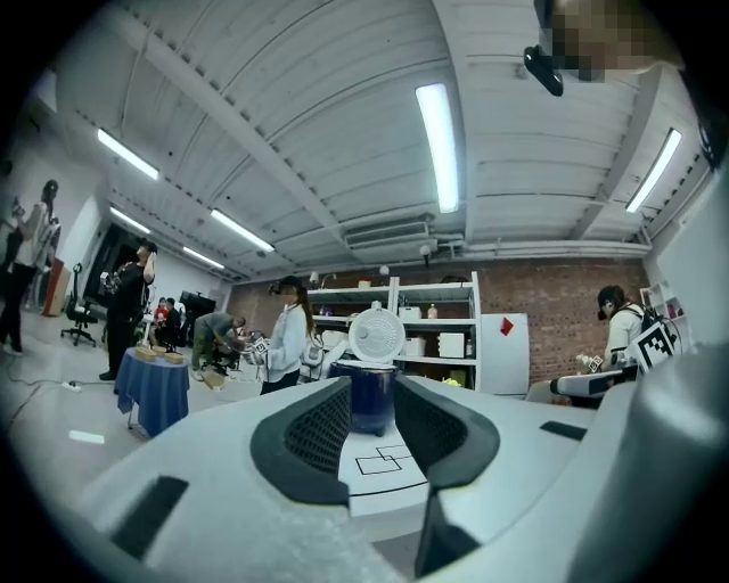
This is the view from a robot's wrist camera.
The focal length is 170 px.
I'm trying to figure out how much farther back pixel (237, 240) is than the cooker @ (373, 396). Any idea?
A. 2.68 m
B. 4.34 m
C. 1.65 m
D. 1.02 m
A
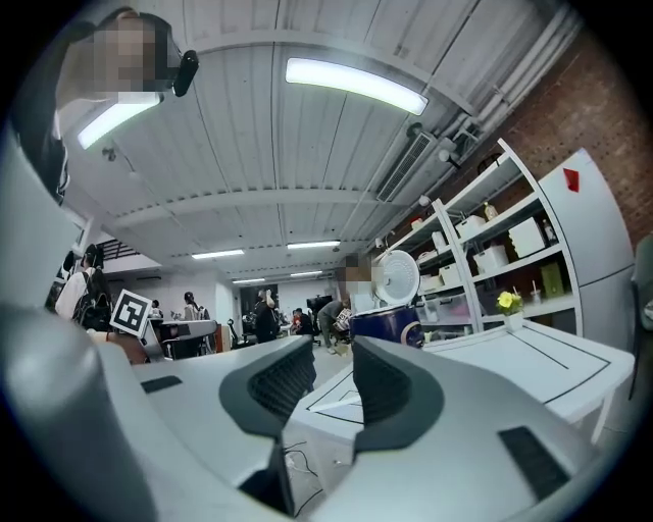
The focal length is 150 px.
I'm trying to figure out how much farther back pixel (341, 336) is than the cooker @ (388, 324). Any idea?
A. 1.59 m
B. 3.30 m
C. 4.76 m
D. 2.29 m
B
